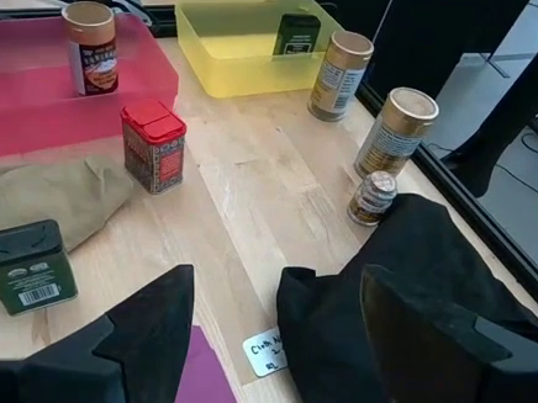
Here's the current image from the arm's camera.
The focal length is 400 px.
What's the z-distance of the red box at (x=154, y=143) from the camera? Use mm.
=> 394 mm
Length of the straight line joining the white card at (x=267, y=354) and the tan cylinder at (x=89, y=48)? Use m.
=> 0.398 m
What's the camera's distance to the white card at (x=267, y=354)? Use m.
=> 0.356 m
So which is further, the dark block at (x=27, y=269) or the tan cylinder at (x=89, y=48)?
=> the tan cylinder
